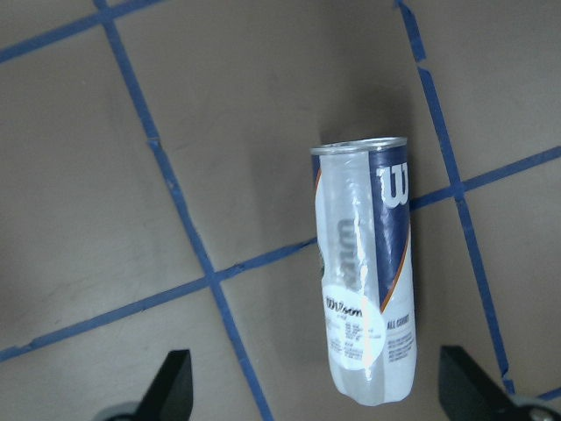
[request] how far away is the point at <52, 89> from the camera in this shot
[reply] Approx. 13.2 inches
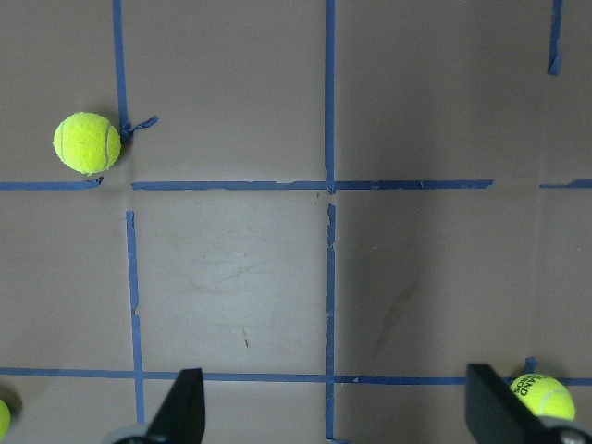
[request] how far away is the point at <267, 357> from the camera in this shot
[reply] Approx. 20.9 inches
